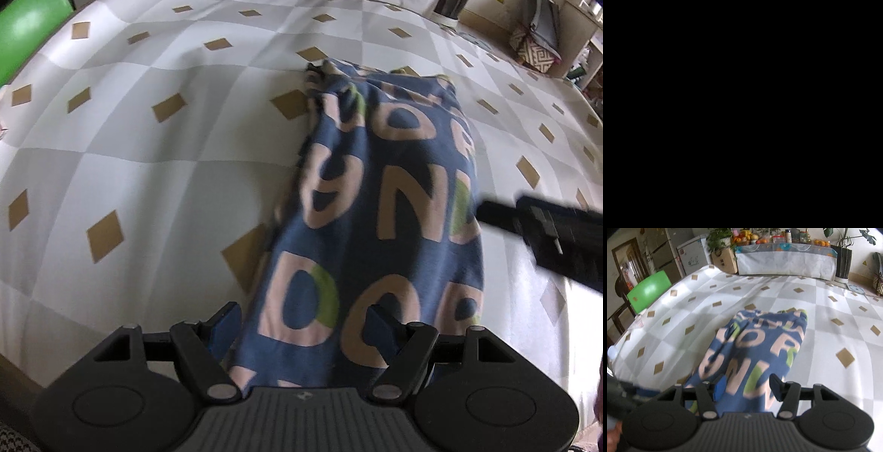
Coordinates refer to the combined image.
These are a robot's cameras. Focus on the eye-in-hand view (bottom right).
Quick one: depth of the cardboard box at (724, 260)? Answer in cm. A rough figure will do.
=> about 135 cm
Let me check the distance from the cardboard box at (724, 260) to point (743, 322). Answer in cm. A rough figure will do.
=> about 148 cm
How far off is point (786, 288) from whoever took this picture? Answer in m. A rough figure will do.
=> about 0.56 m
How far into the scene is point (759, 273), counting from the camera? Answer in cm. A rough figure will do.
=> about 144 cm
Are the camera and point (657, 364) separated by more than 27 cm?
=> yes
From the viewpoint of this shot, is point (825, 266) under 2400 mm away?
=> yes
